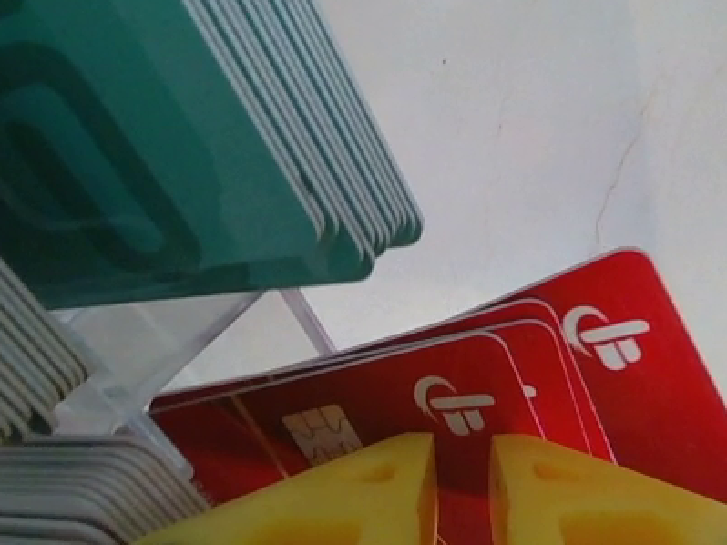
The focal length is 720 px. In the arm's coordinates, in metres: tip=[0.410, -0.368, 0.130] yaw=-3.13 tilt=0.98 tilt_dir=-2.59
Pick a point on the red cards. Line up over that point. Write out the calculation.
Red cards: at (596, 367)
Spot straight below the gripper: (462, 468)
Gap right in the picture ≈ 0.006 m
Gap up in the picture ≈ 0.014 m
Picture right, in the arm's axes = (cos(yaw), sin(yaw)) = (cos(-3.13), sin(-3.13)) = (-1.000, -0.012)
Picture up, in the arm's axes = (-sin(yaw), cos(yaw)) = (0.012, -1.000)
Move = gap right × picture right + gap up × picture up = 0.006 × (-1.000, -0.012) + 0.014 × (0.012, -1.000) = (-0.006, -0.014) m
New position = tip + move = (0.410, -0.368) + (-0.006, -0.014) = (0.404, -0.382) m
Length of the move = √((-0.006)² + (-0.014)²) = 0.015 m
Lined up to begin with (within 0.02 m)? 0.015 < 0.02, so yes
